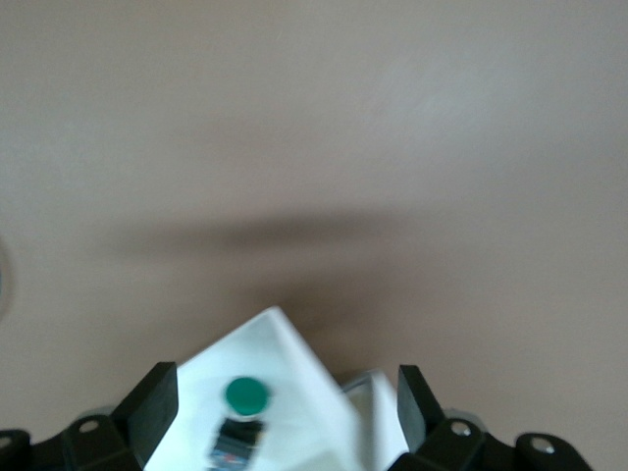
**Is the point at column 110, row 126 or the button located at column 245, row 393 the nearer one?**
The button located at column 245, row 393 is nearer.

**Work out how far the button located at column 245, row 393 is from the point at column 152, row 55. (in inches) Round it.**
approx 13 in

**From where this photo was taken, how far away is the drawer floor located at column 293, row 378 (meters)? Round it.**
0.32 m or so.

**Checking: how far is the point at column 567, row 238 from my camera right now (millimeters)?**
Its depth is about 343 mm.

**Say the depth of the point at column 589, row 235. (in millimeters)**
Depth: 340 mm.

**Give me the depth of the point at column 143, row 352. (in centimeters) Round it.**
The point at column 143, row 352 sits about 42 cm away.

